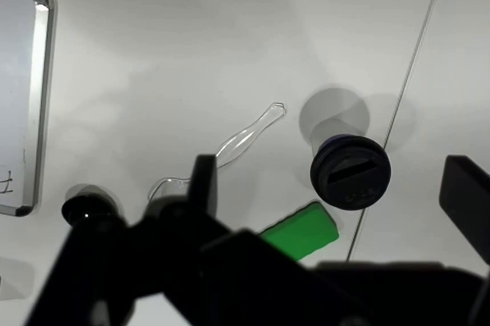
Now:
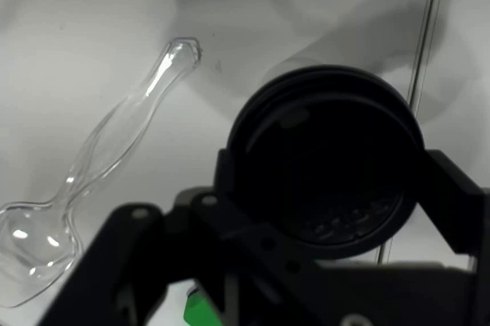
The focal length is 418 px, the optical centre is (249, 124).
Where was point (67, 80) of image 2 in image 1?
[215, 117]
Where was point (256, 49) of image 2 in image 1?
[314, 112]
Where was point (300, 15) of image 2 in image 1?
[338, 99]
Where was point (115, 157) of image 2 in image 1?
[230, 158]
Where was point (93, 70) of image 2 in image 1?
[230, 114]
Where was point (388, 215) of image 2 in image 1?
[376, 196]
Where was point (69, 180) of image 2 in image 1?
hidden
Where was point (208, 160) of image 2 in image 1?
[279, 164]
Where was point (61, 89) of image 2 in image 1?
[211, 121]
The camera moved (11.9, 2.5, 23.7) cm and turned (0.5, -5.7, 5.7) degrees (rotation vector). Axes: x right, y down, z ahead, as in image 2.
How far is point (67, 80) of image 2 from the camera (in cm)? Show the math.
Same point in image 1: (215, 117)
Lens distortion: small
With the camera's turn undone = (215, 117) rotated by (-0.5, 5.7, -5.7) degrees = (256, 122)
Shift in x = 256 - 67 = 189 px
Pixels from centre = 256 - 249 = 7 px
Depth = (focal length · move right - pixels from centre · move ahead) / shift = (418 · 11.9 - 7 · 23.7) / 189 = (4974.2 - 165.9) / 189 = 4808.3 / 189 = 25.4 cm
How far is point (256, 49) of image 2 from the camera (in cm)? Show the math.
Same point in image 1: (314, 112)
Lens distortion: small
With the camera's turn undone = (314, 112) rotated by (-0.5, 5.7, -5.7) degrees = (356, 107)
Shift in x = 356 - 256 = 100 px
Pixels from centre = 356 - 249 = 107 px
Depth = (focal length · move right - pixels from centre · move ahead) / shift = (418 · 11.9 - 107 · 23.7) / 100 = (4974.2 - 2535.9) / 100 = 2438.3 / 100 = 24.4 cm
